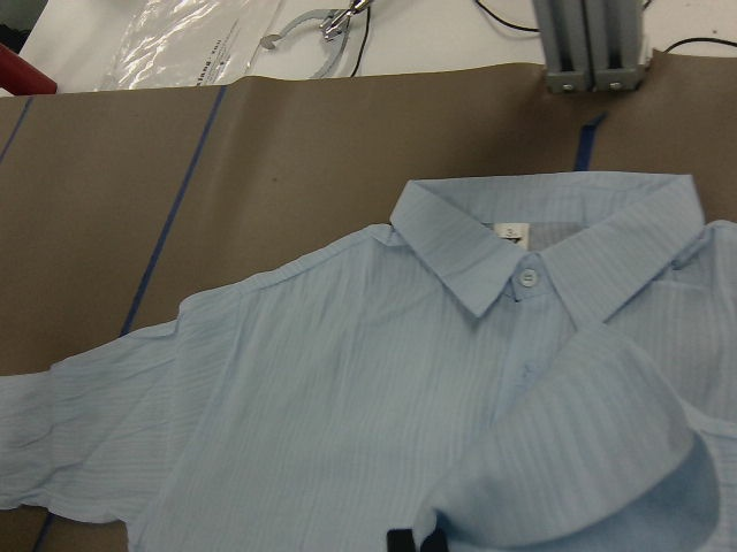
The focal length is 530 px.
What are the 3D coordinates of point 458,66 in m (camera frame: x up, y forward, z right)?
(0.238, 0.609, 0.102)

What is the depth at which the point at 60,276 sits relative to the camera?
611mm

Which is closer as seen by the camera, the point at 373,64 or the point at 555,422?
the point at 555,422

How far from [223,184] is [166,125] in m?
0.146

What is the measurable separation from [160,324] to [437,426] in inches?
11.53

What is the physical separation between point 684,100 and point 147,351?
1.615 feet

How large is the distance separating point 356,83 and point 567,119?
0.209 meters

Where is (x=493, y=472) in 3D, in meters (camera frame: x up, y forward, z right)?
(-0.071, 0.192, 0.044)

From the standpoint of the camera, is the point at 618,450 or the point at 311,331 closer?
the point at 618,450

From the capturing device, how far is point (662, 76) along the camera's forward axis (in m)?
0.386

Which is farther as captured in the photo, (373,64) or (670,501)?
(373,64)

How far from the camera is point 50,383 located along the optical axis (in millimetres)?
544

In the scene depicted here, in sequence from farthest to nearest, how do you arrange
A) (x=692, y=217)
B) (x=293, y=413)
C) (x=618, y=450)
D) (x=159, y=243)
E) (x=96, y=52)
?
(x=96, y=52)
(x=159, y=243)
(x=293, y=413)
(x=692, y=217)
(x=618, y=450)

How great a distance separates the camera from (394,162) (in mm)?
463

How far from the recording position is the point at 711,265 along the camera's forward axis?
327 mm

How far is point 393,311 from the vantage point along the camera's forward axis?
410 mm

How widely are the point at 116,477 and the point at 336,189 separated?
32.0 centimetres

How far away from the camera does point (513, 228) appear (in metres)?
0.392

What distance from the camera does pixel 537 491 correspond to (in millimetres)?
194

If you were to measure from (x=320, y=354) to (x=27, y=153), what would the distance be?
596 mm

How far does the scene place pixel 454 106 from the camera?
1.500 ft

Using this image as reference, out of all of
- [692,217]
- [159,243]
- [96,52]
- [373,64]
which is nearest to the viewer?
[692,217]

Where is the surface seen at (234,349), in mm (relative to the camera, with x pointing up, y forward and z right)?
(-65, 462, -117)
